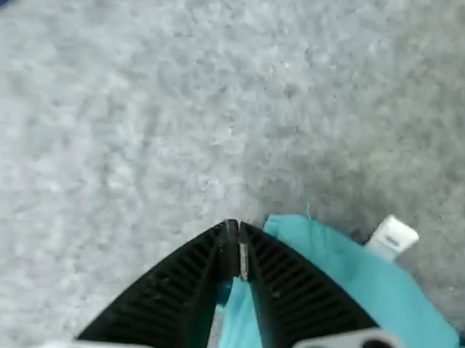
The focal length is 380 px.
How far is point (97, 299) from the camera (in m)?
0.150
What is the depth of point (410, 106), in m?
0.127
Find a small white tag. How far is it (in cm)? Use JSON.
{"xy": [392, 234], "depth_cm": 14.2}
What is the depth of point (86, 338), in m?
0.080
